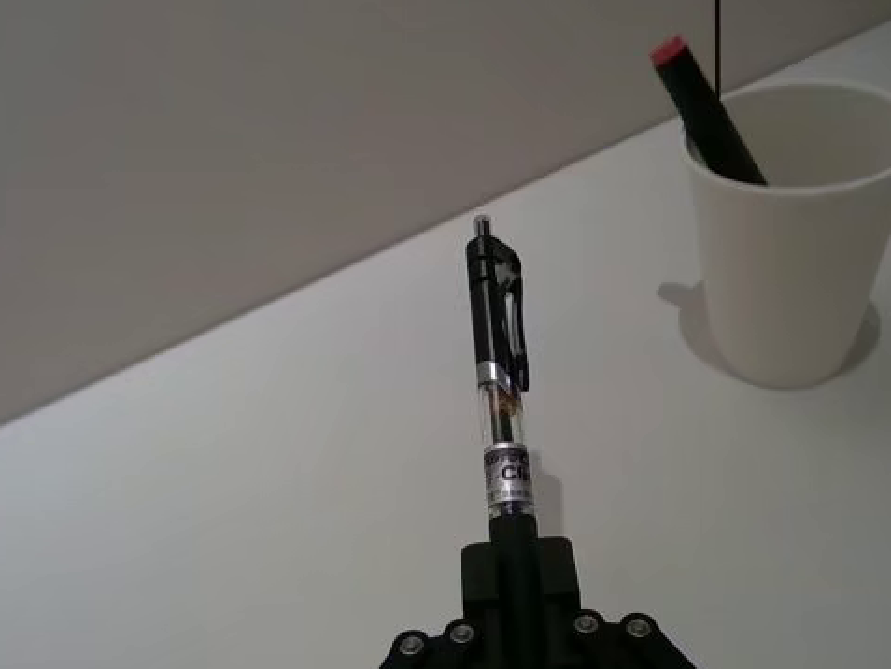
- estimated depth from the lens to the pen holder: 27.1 cm
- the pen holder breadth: 7.6 cm
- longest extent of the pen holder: 12.1 cm
